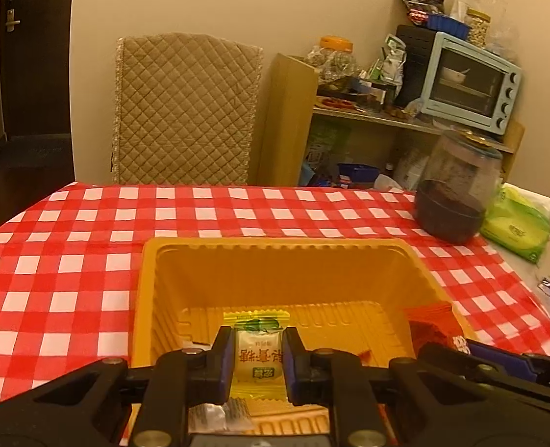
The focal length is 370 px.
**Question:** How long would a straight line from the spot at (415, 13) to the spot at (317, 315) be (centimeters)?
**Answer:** Roughly 123.8 cm in a straight line.

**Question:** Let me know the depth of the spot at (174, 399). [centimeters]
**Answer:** Estimated at 7.2 cm.

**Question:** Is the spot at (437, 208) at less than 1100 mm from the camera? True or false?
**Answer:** True.

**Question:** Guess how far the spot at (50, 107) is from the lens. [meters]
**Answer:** Around 2.488 m.

